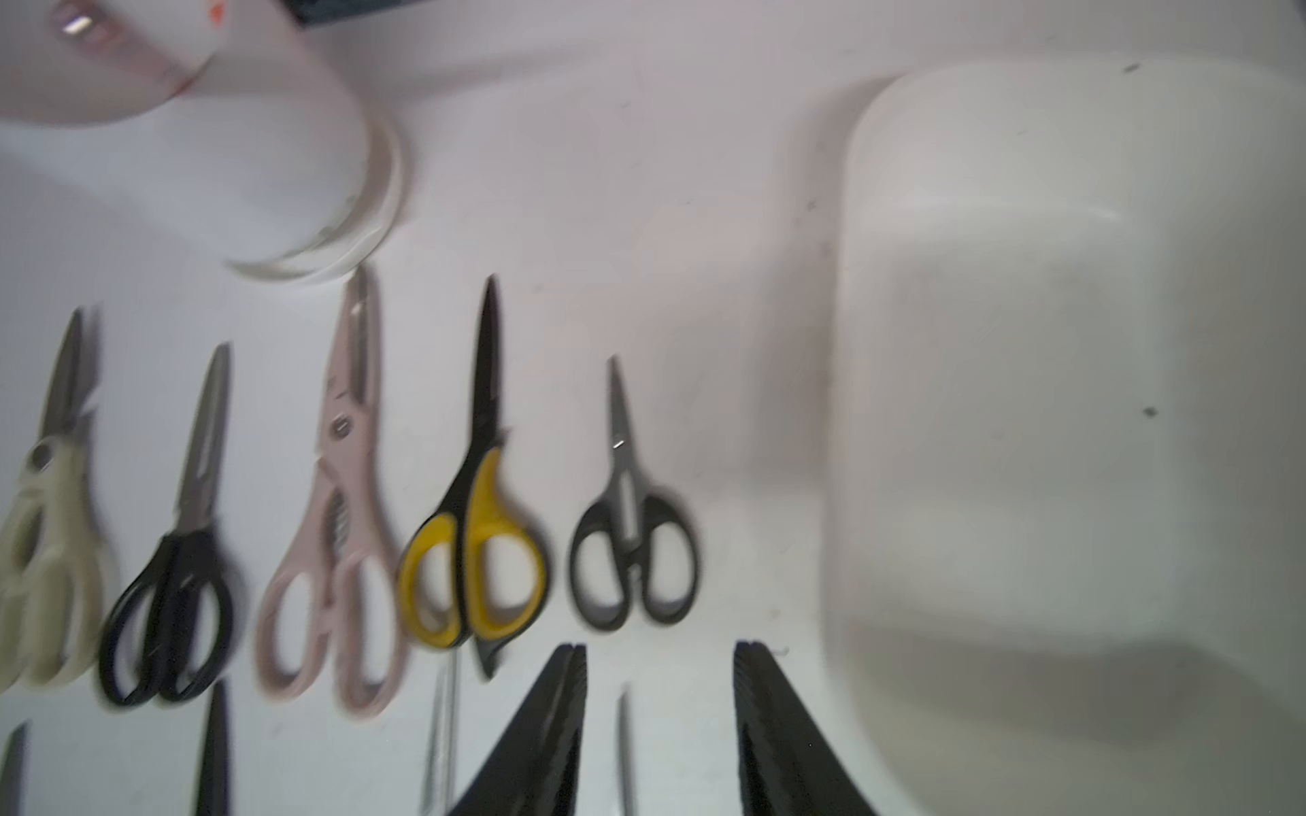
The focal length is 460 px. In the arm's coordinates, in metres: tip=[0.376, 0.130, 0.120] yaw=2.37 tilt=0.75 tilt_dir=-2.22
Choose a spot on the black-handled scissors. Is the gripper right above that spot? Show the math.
Black-handled scissors: at (183, 570)
Spot straight below the gripper: (680, 606)
Gap right in the image ≈ -0.238 m
Gap up in the image ≈ 0.011 m
Image right, in the arm's axes = (cos(yaw), sin(yaw)) = (cos(2.37), sin(2.37)) = (-0.717, 0.697)
Image up, in the arm's axes = (-sin(yaw), cos(yaw)) = (-0.697, -0.717)
Move = gap right × image right + gap up × image up = -0.238 × (-0.717, 0.697) + 0.011 × (-0.697, -0.717) = (0.163, -0.174) m
Target = tip + move = (0.376, 0.130) + (0.163, -0.174) = (0.539, -0.044) m
Length of the move = √(0.163² + (-0.174)²) = 0.238 m
Lined up (within 0.02 m)? 0.238 ≥ 0.02, so no
